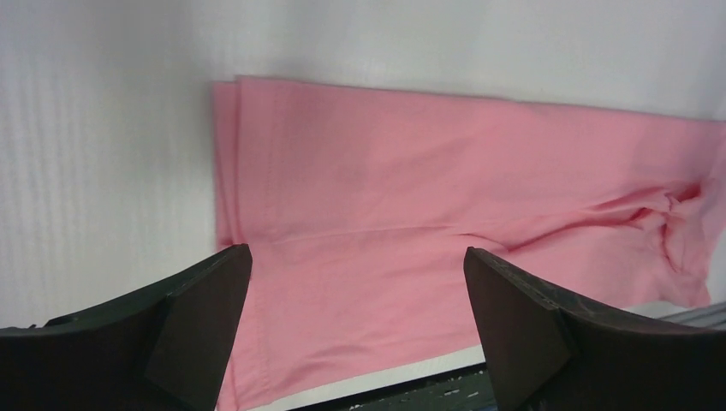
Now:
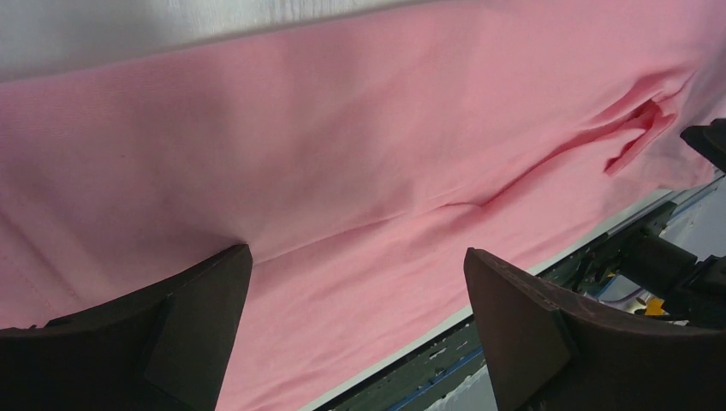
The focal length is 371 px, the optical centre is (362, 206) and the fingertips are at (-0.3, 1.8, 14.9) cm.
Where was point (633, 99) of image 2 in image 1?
[628, 202]
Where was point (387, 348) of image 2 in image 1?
[420, 353]
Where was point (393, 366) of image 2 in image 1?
[416, 383]
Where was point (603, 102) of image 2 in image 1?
[602, 196]
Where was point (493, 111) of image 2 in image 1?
[525, 176]
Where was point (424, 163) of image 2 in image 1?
[477, 196]
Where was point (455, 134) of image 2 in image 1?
[500, 184]
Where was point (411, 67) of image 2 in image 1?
[470, 133]
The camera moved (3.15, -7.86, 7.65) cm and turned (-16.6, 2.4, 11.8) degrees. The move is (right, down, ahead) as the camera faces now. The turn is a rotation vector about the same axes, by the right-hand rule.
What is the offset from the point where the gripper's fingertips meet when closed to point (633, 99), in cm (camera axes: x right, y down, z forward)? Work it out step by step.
Same point in image 1: (628, 202)
Lens distortion: small
Corrected for the turn = (628, 202) rotated by (16.6, -2.4, -11.8) degrees = (604, 37)
Shift in y = 37 - 99 = -62 px
Pixels from centre = 37 - 206 = -169 px
Depth = (focal length · move down - pixels from centre · move ahead) / shift = (371 · (-7.86) - (-169) · 7.65) / (-62) = (-2916.06 - (-1292.85)) / (-62) = -1623.21 / (-62) = 26.2 cm
Right of the camera ≈ 19.4 cm
Down from the camera ≈ -7.7 cm
From the fingertips = (right, down, depth) - fingertips = (19.4, -7.7, 26.2) - (-0.3, 1.8, 14.9) = (19.7, -9.5, 11.3) cm
Would the fingertips close on that exact spot? no
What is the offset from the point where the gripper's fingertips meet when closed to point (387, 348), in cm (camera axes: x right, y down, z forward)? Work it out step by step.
Same point in image 1: (420, 353)
Lens distortion: small
Corrected for the turn = (420, 353) rotated by (16.6, -2.4, -11.8) degrees = (417, 227)
Shift in y = 227 - 348 = -121 px
Pixels from centre = 227 - 206 = 21 px
Depth = (focal length · move down - pixels from centre · move ahead) / shift = (371 · (-7.86) - 21 · 7.65) / (-121) = (-2916.06 - 160.65) / (-121) = -3076.71 / (-121) = 25.4 cm
Right of the camera = (x - centre x) · depth / focal length = (387 - 362) · 25.4 / 371 = 1.7 cm
Down from the camera = (y - centre y) · depth / focal length = (348 - 206) · 25.4 / 371 = 9.7 cm
From the fingertips = (right, down, depth) - fingertips = (1.7, 9.7, 25.4) - (-0.3, 1.8, 14.9) = (2.0, 7.9, 10.5) cm
Would the fingertips close on that exact spot? no
